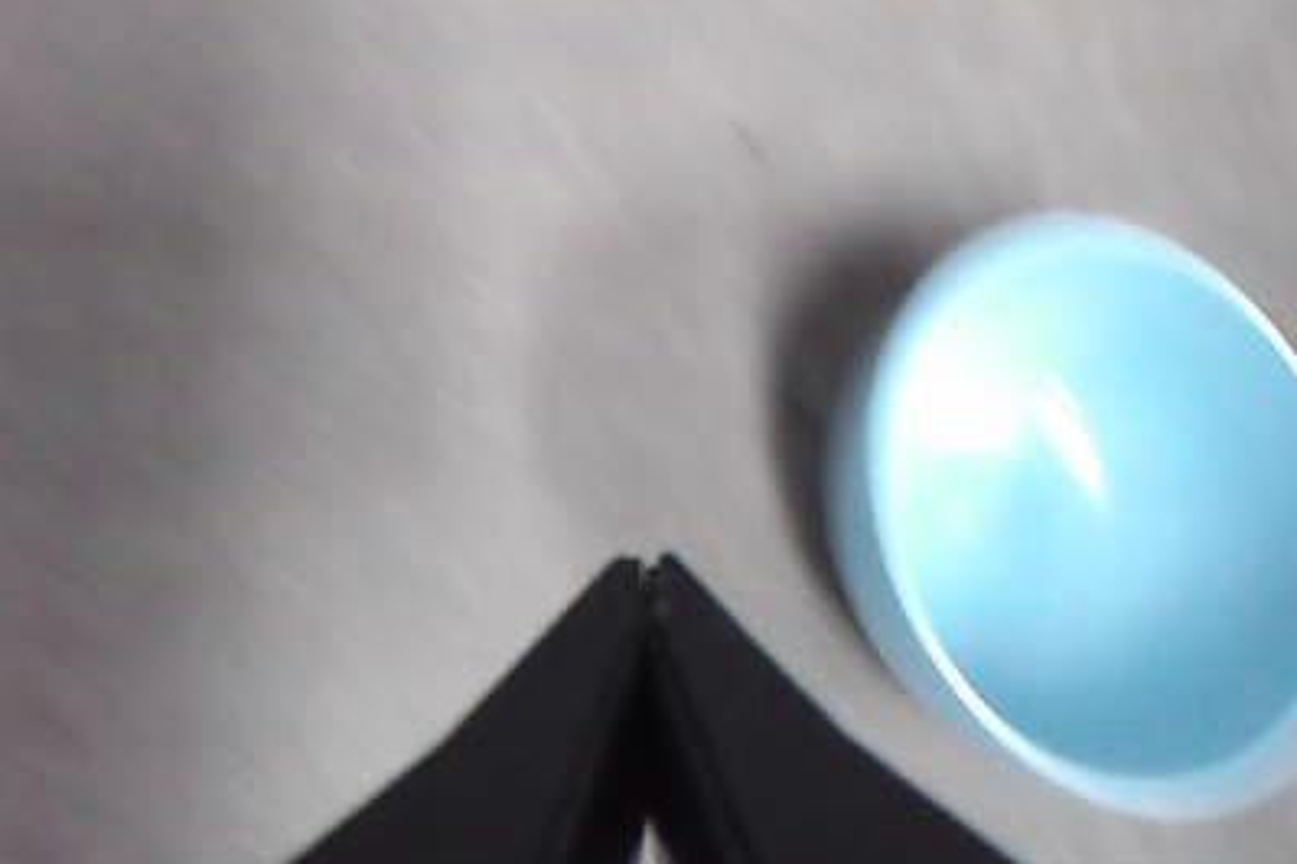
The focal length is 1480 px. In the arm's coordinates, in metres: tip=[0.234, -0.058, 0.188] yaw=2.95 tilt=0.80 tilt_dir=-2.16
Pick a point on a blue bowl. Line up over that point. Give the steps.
Blue bowl: pixel (1099, 539)
Going straight down, the gripper lands at: (302, 780)
Gap right in the picture ≈ 0.182 m
Gap up in the picture ≈ 0.058 m
Picture right, in the arm's axes = (cos(yaw), sin(yaw)) = (cos(2.95), sin(2.95)) = (-0.982, 0.190)
Picture up, in the arm's axes = (-sin(yaw), cos(yaw)) = (-0.190, -0.982)
Move = gap right × picture right + gap up × picture up = 0.182 × (-0.982, 0.190) + 0.058 × (-0.190, -0.982) = (-0.190, -0.022) m
Target = tip + move = (0.234, -0.058) + (-0.190, -0.022) = (0.044, -0.080) m
Length of the move = √((-0.190)² + (-0.022)²) = 0.191 m
Lined up before the move (within 0.02 m)? 0.191 ≥ 0.02, so no
